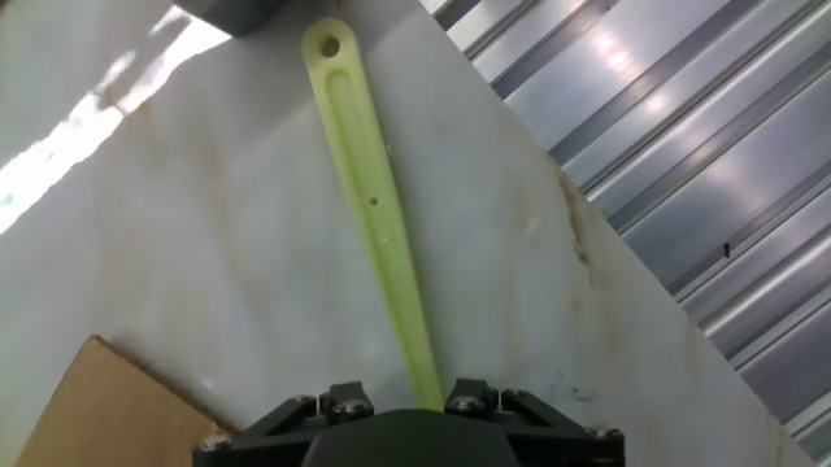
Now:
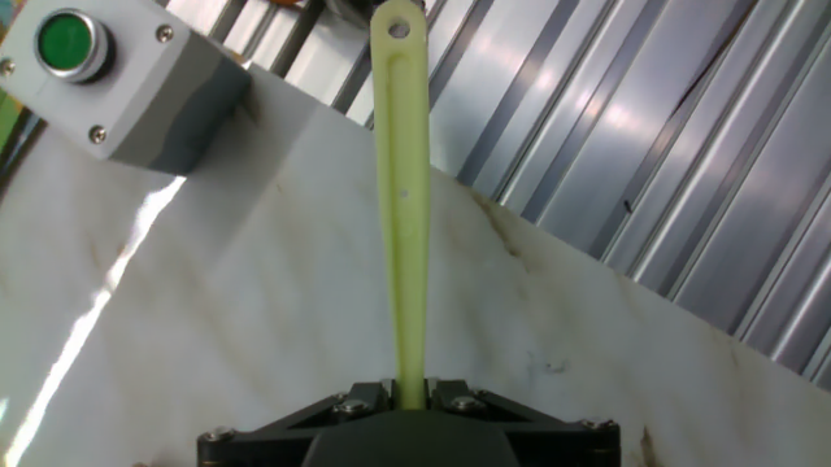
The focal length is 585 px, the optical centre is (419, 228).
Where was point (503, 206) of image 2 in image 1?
[589, 202]
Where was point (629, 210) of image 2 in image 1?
[727, 255]
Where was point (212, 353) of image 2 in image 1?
[209, 250]
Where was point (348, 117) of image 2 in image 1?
[449, 35]
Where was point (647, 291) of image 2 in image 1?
[713, 349]
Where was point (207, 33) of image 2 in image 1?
out of view
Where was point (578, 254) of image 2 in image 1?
[654, 283]
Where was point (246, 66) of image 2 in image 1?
out of view
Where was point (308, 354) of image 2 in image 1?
[315, 288]
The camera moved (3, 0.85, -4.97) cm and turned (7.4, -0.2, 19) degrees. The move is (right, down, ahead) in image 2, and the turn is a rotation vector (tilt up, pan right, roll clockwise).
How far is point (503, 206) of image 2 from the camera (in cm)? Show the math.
Match in image 1: (589, 202)
Lens distortion: small
With the camera's turn undone = (589, 202) rotated by (-7.4, 0.2, -19) degrees = (585, 222)
Disparity in x = 585 − 503 = 82 px
Pixels from centre = 585 − 419 = 166 px
Depth = (focal length × move right − pixels from centre × move ahead) / disparity = (585 × 3 − 166 × (-4.97)) / 82 = (1755 − (-825.02)) / 82 = 2580.02 / 82 = 31.5 cm
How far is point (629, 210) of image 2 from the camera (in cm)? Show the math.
Match in image 1: (727, 255)
Lens distortion: small
With the camera's turn undone = (727, 255) rotated by (-7.4, 0.2, -19) degrees = (735, 227)
Disparity in x = 735 − 629 = 106 px
Pixels from centre = 735 − 419 = 316 px
Depth = (focal length × move right − pixels from centre × move ahead) / disparity = (585 × 3 − 316 × (-4.97)) / 106 = (1755 − (-1570.52)) / 106 = 3325.52 / 106 = 31.4 cm
